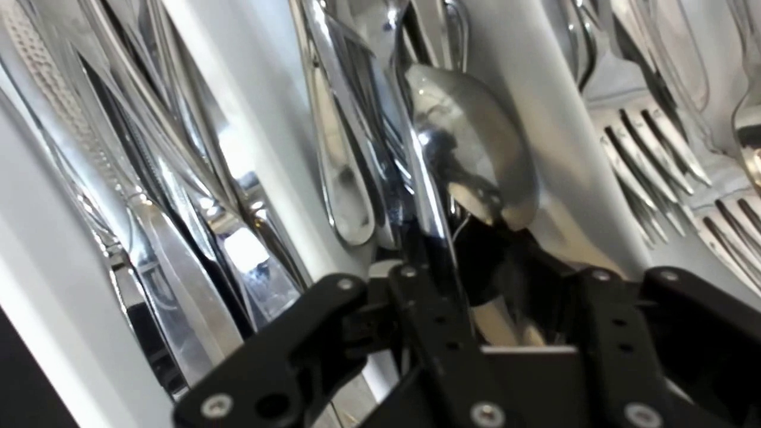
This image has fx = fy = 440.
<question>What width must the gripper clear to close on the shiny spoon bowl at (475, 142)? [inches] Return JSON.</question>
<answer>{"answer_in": 1.3}</answer>
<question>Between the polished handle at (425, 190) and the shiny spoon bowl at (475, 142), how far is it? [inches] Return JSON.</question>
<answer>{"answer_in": 0.9}</answer>
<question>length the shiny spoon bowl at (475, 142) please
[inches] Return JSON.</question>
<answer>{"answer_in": 2.5}</answer>
